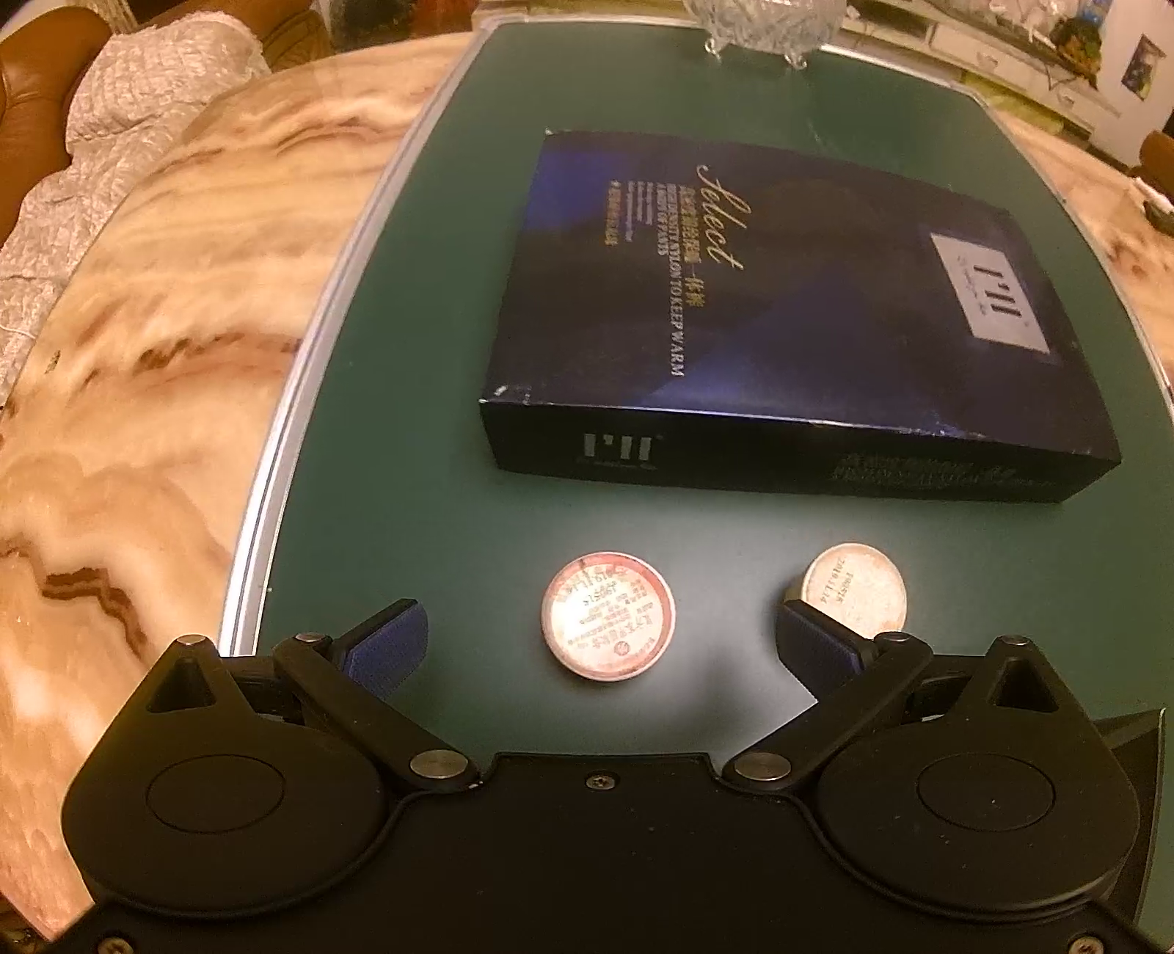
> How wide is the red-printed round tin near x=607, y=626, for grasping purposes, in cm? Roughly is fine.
4 centimeters
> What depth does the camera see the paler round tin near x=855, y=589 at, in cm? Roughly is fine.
16 centimeters
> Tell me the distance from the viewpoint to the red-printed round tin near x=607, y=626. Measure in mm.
159 millimeters
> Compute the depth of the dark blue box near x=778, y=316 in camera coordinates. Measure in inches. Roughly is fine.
7 inches
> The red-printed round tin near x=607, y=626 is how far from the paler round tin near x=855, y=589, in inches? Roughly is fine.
3 inches
